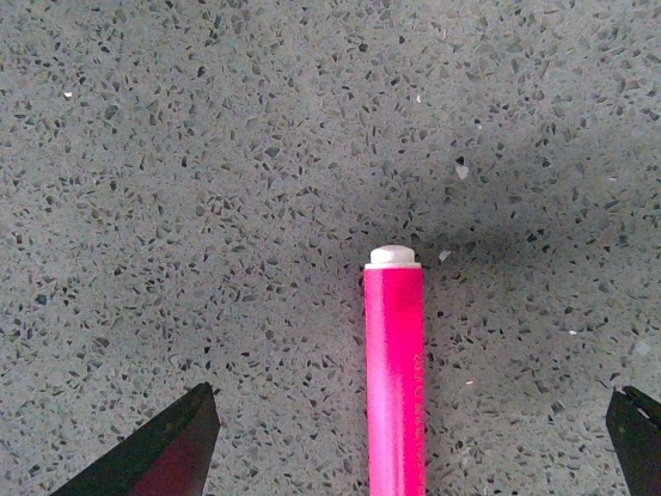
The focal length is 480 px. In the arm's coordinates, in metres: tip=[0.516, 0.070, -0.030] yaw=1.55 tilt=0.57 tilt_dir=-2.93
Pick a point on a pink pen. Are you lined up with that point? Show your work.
Pink pen: pixel (393, 274)
Spot straight below the gripper: (406, 382)
Gap right in the image ≈ -0.004 m
Gap up in the image ≈ 0.028 m
Image right, in the arm's axes = (cos(yaw), sin(yaw)) = (cos(1.55), sin(1.55)) = (0.021, 1.000)
Image up, in the arm's axes = (-sin(yaw), cos(yaw)) = (-1.000, 0.021)
Move = gap right * image right + gap up * image up = -0.004 * (0.021, 1.000) + 0.028 * (-1.000, 0.021) = (-0.028, -0.003) m
Target = tip + move = (0.516, 0.070) + (-0.028, -0.003) = (0.488, 0.067) m
Length of the move = sqrt((-0.028)^2 + (-0.003)^2) = 0.028 m
Lined up (within 0.02 m)? 0.028 >= 0.02, so no
